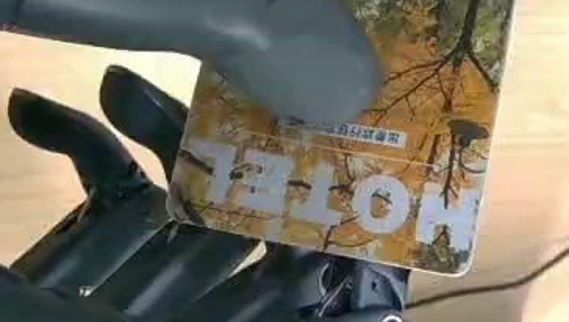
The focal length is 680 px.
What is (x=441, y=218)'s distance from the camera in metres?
0.117

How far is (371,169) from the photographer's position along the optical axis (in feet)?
0.393

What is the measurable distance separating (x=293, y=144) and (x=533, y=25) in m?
0.235

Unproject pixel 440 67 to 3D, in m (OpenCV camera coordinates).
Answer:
(0.028, -0.017, 0.119)

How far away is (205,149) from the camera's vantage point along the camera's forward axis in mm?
127

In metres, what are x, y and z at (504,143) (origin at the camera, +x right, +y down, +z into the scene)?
(0.124, -0.010, 0.370)

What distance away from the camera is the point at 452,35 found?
0.392 ft

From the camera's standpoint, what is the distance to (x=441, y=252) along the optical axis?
116 millimetres

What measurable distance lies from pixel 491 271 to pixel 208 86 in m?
0.387

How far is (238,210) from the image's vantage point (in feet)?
0.408

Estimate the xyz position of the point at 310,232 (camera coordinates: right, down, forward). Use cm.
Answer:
(0.5, 1.3, 12.1)

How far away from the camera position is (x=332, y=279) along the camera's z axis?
128mm

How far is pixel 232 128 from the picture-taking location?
12.6cm

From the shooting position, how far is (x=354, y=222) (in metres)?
0.120
